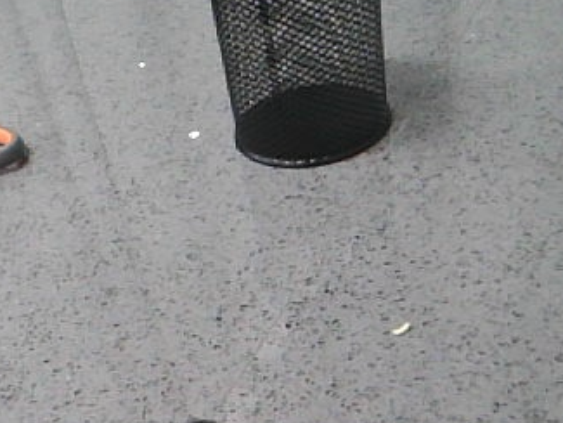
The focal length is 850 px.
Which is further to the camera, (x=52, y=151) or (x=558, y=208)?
(x=52, y=151)

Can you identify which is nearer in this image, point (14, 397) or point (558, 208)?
point (14, 397)

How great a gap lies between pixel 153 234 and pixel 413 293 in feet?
0.422

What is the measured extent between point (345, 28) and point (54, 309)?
0.183 meters

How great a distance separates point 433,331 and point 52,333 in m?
0.156

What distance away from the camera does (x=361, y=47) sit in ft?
1.353

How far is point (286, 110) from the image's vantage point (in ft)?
1.369

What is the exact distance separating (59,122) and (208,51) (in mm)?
112

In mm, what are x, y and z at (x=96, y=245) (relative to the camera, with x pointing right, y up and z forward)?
(-89, -16, 400)

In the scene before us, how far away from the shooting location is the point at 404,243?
369mm

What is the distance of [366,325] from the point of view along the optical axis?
331 millimetres

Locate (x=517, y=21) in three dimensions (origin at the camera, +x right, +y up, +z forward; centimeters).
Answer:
(13.5, 10.9, 52.3)

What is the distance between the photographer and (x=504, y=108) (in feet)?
1.464

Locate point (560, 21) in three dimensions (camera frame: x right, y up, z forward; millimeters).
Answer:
(156, 107, 514)

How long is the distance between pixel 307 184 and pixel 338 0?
8.6cm

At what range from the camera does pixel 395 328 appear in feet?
1.077

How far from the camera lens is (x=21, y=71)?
1.919 ft

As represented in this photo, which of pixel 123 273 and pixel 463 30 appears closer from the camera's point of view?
pixel 123 273

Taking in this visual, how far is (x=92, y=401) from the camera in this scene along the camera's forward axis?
0.316m

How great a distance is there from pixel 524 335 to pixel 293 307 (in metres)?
0.086

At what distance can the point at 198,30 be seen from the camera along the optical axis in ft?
1.947

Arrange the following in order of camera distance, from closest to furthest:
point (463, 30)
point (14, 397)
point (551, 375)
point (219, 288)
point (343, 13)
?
point (551, 375) < point (14, 397) < point (219, 288) < point (343, 13) < point (463, 30)

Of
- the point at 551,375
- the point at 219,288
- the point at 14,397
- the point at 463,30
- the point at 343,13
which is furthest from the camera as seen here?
the point at 463,30
